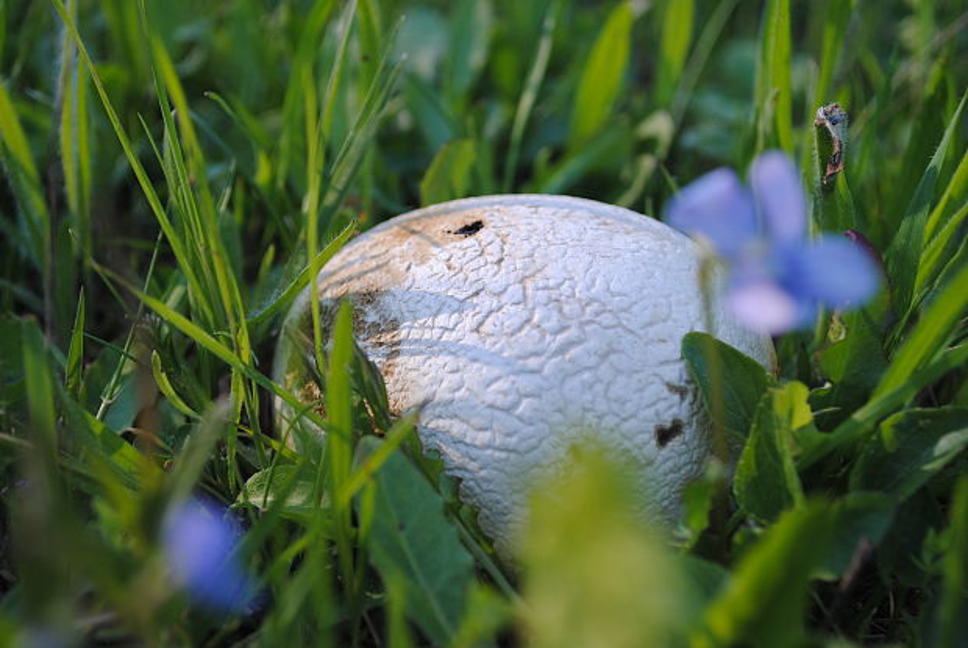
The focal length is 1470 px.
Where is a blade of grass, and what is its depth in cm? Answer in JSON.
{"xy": [917, 225], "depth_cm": 25.6}
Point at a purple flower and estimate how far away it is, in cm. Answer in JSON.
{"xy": [772, 247], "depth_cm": 20.1}
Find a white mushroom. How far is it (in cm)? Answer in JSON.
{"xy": [530, 341], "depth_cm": 23.5}
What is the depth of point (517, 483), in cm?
23.1
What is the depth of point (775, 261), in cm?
19.8
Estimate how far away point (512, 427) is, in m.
0.23
